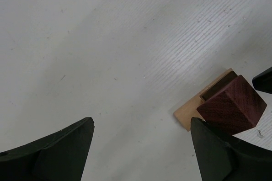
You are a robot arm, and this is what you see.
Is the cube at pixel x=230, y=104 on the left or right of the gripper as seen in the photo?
Right.
